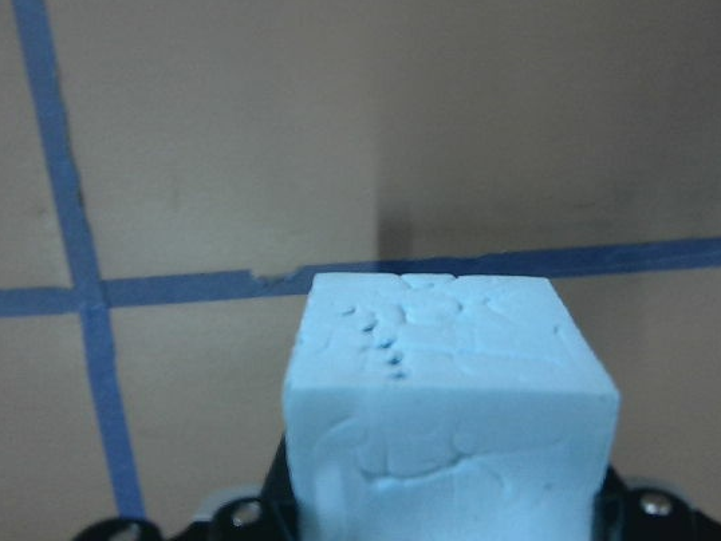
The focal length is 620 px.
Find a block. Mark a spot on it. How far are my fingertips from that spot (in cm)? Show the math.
Where the fingertips would meet: pixel (429, 443), depth ~ 16.0 cm
Block: pixel (450, 403), depth ~ 10.8 cm
Ahead = object depth - fingertip depth = 10.8 - 16.0 = -5.2 cm
Right of the fingertips ~ 0.0 cm
Down from the fingertips ~ -2.6 cm
Distance = sqrt(ahead**2 + right**2 + down**2) = sqrt((-5.2)**2 + 0.0**2 + (-2.6)**2) = 5.8 cm
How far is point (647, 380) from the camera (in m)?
0.207
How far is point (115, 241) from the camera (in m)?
0.201
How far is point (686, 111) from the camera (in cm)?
18.6
